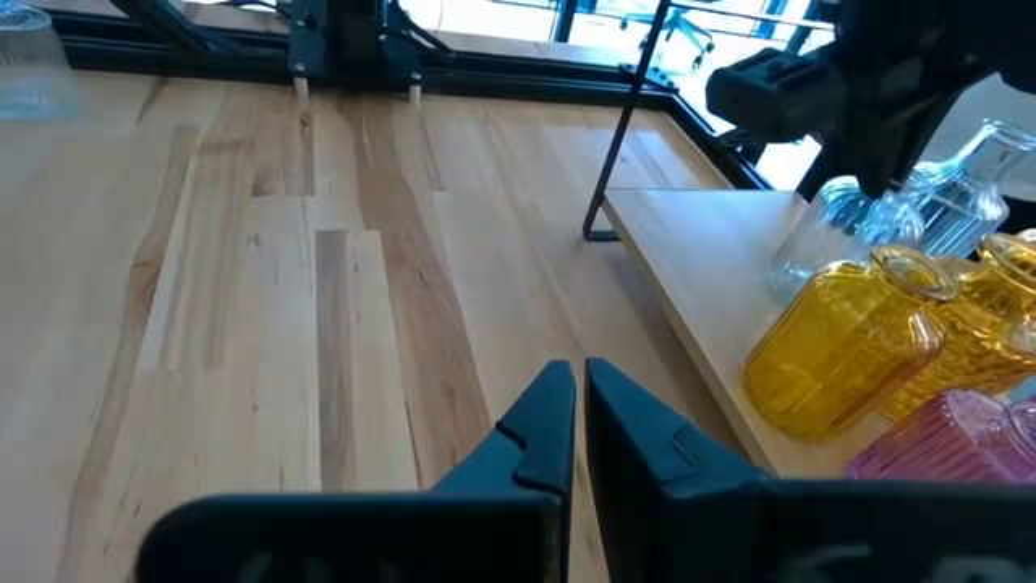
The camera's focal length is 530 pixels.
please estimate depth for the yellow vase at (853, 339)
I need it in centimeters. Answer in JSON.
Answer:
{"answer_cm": 23.1}
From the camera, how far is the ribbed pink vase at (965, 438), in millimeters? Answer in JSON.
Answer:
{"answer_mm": 204}
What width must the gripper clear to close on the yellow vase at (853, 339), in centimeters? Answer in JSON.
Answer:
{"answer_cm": 5.9}
